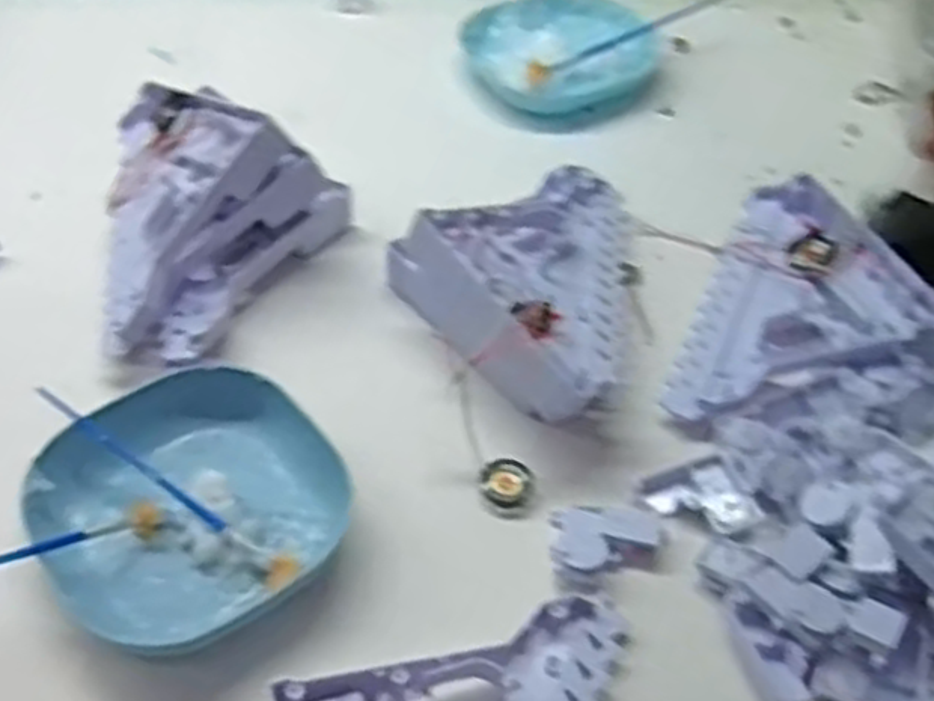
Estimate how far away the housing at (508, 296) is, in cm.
56.7
